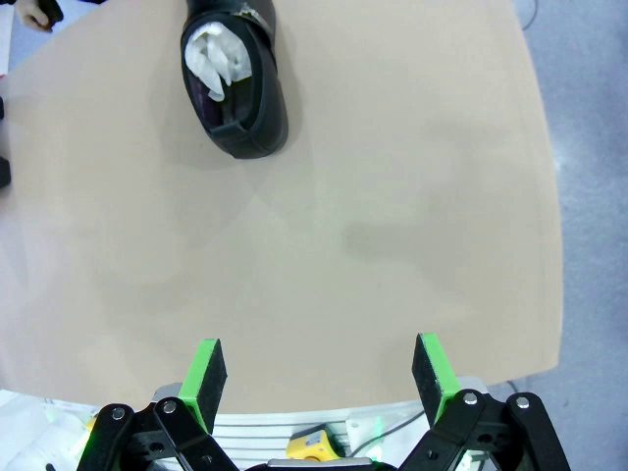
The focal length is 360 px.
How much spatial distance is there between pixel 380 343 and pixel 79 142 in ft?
1.506

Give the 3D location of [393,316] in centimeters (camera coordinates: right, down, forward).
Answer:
(8.7, 7.9, 37.6)

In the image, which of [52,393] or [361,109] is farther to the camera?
[52,393]

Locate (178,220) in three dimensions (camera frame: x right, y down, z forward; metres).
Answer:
(-0.156, -0.027, 0.391)

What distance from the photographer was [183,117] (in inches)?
14.50

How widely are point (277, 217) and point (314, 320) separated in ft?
0.394

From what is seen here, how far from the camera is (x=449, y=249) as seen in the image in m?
0.354

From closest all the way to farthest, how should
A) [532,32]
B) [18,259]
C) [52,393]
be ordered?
1. [18,259]
2. [52,393]
3. [532,32]

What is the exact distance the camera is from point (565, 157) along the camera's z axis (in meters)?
1.086

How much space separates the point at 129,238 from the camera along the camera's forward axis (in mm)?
406

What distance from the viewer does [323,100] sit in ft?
1.130

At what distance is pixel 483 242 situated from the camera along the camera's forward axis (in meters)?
0.347

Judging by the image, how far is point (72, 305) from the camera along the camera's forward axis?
1.457ft

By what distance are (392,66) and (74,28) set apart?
0.448 metres

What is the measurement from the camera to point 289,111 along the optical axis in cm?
35.1

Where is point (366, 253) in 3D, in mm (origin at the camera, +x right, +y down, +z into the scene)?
(55, 10, 367)

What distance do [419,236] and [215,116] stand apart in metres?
0.229

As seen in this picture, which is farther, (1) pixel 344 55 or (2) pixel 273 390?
(2) pixel 273 390

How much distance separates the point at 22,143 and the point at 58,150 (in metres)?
0.102

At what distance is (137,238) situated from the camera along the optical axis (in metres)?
0.404

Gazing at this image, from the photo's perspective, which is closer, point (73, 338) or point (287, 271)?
point (287, 271)

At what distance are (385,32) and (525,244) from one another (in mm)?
269

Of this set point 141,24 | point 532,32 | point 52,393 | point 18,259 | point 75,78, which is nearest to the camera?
point 141,24
